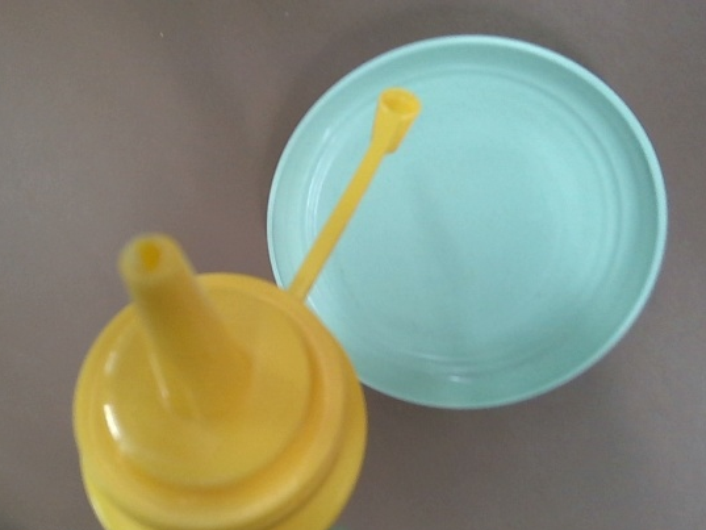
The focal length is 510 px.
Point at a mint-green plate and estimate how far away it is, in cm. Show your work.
Pixel: (496, 259)
Endpoints: (349, 74), (596, 361)
Apparent size = sqrt((596 - 349)^2 + (361 - 74)^2) = 379 px
Physical size ≈ 20.3 cm
Distance from the camera = focal length * physical size / apparent size = 510 * 20.3 / 379 = 27.3 cm
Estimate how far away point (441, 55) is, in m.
0.242
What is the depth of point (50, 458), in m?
0.537
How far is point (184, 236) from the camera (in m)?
0.357
